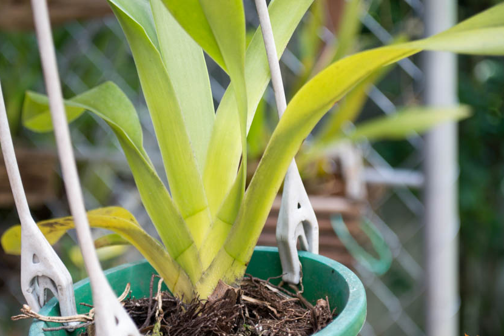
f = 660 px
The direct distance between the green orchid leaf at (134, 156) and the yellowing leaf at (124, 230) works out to 3.6 centimetres.
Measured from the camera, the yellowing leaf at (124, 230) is 32.2 centimetres away.
